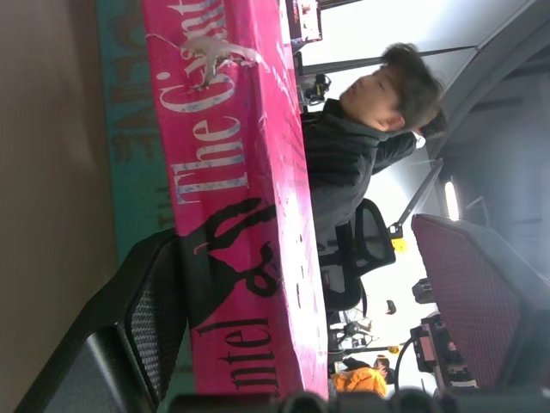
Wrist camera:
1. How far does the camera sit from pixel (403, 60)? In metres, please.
0.857 m
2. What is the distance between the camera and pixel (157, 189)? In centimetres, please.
12.7 cm
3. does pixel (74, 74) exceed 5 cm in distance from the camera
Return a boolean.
true
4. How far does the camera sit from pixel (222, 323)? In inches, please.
3.1 in
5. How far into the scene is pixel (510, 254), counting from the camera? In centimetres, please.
7.1 cm
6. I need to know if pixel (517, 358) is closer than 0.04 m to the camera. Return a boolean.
false
